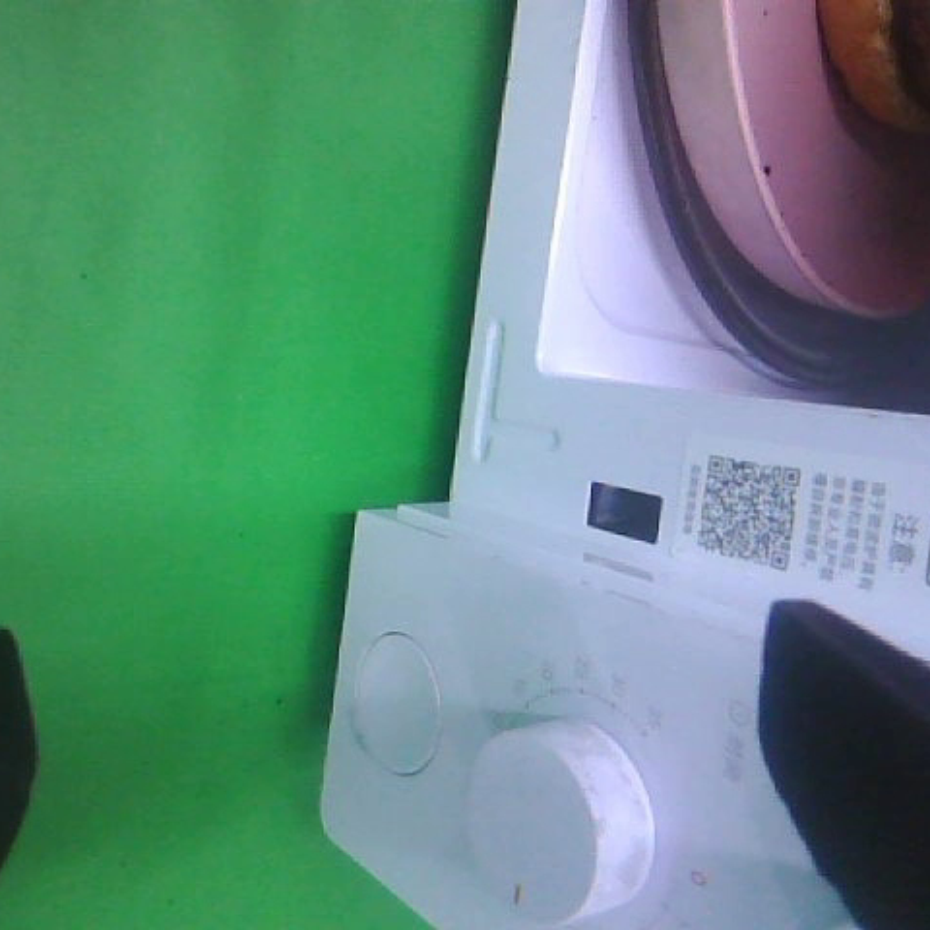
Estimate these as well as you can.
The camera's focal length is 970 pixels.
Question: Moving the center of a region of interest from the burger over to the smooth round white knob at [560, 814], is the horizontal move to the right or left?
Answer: Left.

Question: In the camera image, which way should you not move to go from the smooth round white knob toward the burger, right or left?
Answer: Left.

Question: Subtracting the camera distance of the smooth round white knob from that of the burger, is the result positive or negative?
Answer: Positive.

